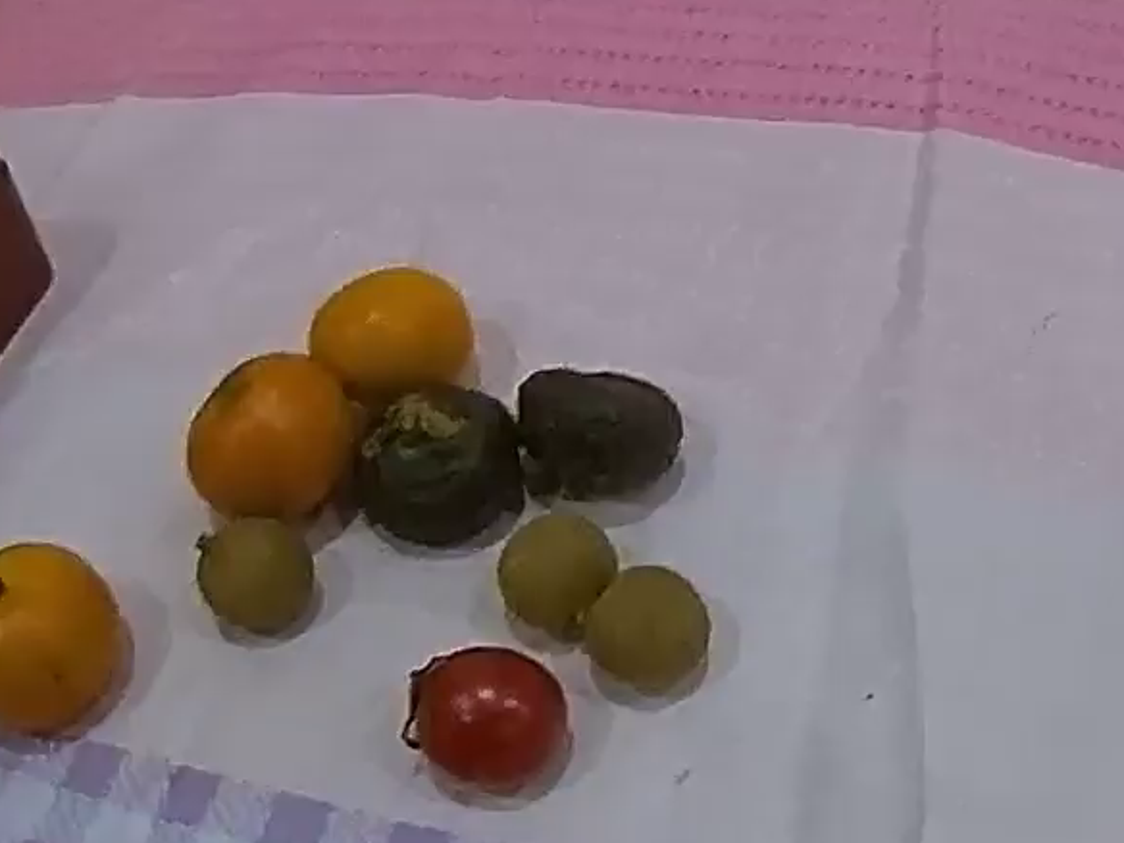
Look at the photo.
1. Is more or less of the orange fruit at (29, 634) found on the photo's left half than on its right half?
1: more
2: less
1: more
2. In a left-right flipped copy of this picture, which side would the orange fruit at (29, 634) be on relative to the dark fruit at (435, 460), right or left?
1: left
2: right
2: right
